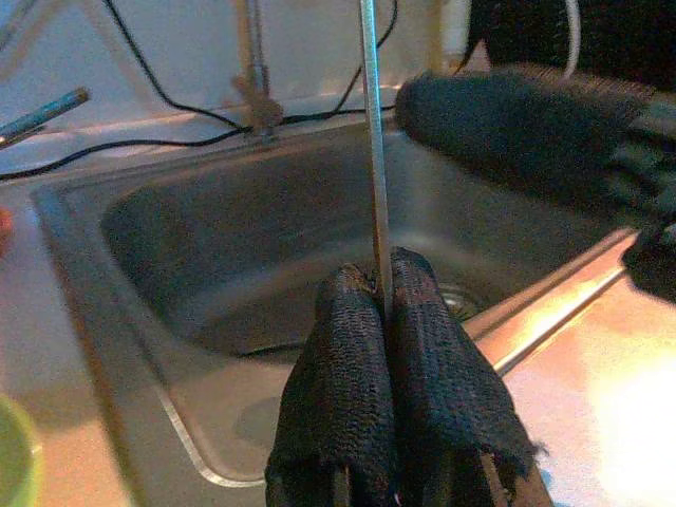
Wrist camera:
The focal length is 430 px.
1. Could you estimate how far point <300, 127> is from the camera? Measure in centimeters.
60.8 cm
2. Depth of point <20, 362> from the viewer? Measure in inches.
8.3 in
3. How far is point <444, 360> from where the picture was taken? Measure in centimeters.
6.4 cm
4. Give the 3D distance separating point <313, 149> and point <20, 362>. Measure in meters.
0.405 m
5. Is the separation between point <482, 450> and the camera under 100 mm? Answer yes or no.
yes
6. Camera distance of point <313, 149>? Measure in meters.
0.547 m
